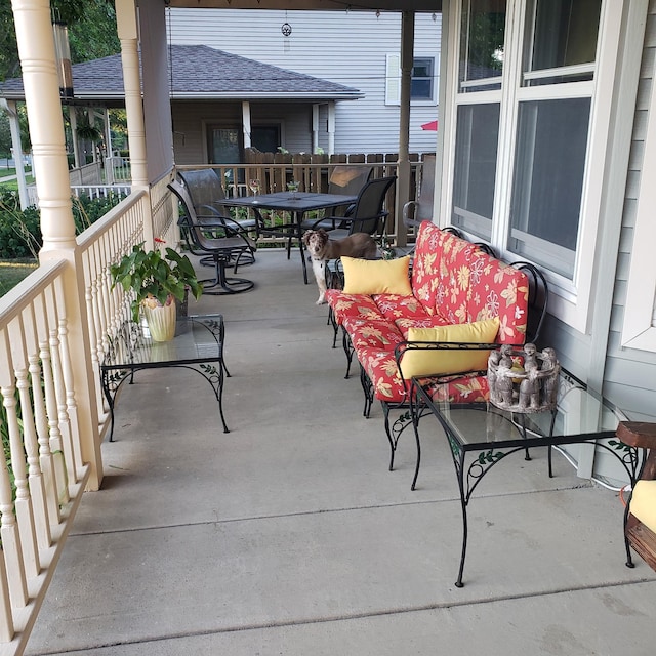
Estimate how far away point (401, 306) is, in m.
4.117
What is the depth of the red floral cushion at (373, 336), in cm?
360.9
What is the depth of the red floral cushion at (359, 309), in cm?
407.2
